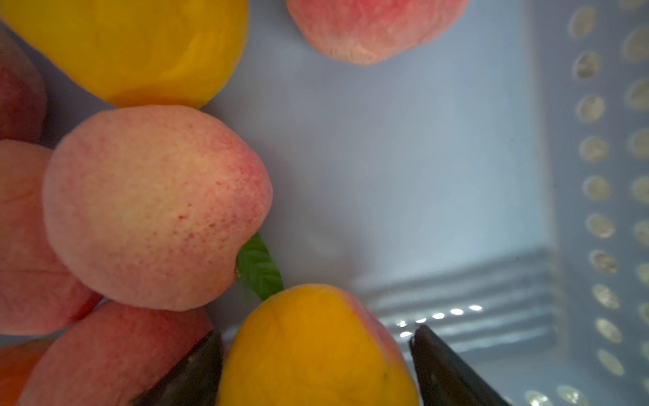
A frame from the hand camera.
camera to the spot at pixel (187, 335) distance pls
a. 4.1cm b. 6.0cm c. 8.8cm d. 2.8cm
c.
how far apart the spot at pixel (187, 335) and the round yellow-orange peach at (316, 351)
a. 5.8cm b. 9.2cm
a.
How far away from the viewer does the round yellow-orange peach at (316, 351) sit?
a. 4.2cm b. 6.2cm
b.
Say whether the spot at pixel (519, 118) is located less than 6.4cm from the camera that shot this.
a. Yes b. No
b.
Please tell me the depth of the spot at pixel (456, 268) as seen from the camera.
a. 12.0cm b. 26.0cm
a.
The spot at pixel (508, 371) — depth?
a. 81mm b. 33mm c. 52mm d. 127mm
d.
